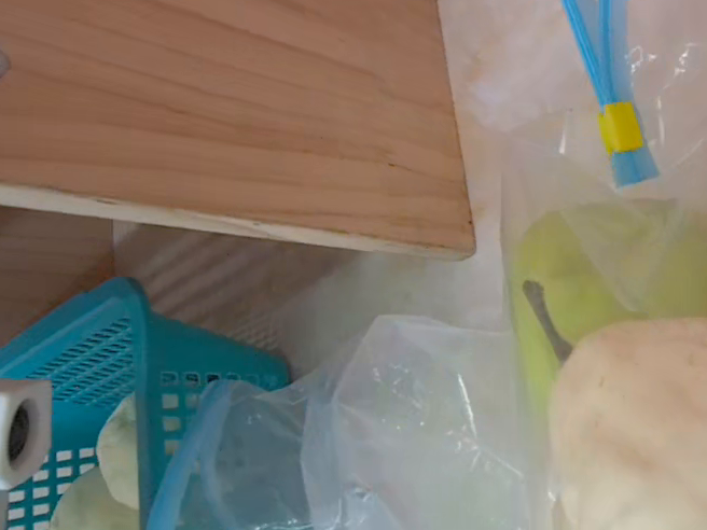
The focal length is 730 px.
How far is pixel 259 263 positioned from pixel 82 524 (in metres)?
0.176

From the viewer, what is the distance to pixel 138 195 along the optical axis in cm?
26.7

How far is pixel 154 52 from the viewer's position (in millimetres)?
285

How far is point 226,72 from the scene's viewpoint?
11.94 inches

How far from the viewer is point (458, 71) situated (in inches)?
15.20

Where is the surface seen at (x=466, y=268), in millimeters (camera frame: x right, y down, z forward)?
(60, 2, 367)

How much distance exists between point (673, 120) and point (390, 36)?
152mm

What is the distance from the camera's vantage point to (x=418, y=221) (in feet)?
1.135

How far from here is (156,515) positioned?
336 millimetres

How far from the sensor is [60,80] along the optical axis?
0.860 feet

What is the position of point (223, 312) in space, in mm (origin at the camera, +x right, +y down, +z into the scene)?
(-80, 30, 536)

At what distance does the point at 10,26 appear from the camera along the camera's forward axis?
257mm

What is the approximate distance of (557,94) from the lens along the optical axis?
1.088 feet

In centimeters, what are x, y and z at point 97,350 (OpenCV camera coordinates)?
(-14.0, 4.6, 48.3)
